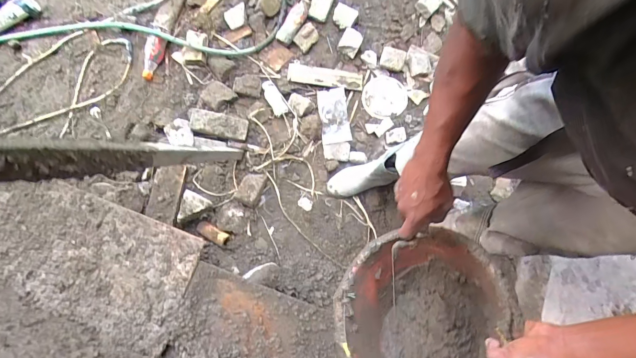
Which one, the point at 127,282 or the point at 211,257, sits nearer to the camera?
the point at 127,282

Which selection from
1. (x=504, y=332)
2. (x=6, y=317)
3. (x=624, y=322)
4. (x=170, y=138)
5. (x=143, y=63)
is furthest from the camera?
(x=143, y=63)

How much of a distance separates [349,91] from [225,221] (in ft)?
2.31

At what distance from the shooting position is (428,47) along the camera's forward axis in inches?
55.51

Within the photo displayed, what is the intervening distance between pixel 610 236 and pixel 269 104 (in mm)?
1097

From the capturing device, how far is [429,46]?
55.62 inches

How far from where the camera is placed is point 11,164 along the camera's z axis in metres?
0.31

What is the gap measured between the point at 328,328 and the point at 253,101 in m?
0.91

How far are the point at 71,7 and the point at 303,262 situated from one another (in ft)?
5.04

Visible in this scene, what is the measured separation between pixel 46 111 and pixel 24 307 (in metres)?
0.78

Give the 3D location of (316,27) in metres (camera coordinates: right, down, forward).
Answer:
(-0.005, -0.642, 1.427)

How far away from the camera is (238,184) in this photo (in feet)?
4.20

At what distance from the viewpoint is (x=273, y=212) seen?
1265 mm

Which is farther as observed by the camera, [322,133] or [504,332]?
[322,133]

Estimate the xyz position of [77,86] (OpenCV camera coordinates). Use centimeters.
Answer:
(-99.9, -38.5, 139.5)

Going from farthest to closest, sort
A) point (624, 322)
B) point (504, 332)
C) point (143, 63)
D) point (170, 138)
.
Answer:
point (143, 63) → point (170, 138) → point (504, 332) → point (624, 322)

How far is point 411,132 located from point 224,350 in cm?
101.4

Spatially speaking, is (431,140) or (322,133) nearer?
(431,140)

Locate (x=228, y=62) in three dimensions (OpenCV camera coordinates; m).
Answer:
(-0.366, -0.476, 1.370)

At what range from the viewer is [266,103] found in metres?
1.33

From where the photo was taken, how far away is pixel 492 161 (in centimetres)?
66.9

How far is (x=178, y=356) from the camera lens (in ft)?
3.28

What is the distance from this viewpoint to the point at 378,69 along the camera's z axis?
1.38 m
